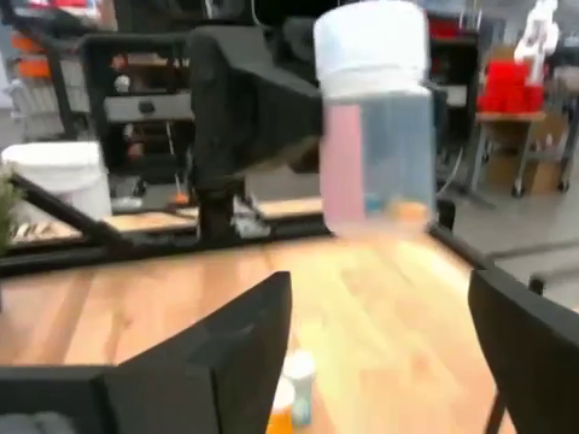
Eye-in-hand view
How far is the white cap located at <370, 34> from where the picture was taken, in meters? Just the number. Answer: 0.100
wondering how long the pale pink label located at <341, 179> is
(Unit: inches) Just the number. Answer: 1.2
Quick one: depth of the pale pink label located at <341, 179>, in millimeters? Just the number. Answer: 106
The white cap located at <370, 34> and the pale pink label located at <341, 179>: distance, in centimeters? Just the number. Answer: 3.8
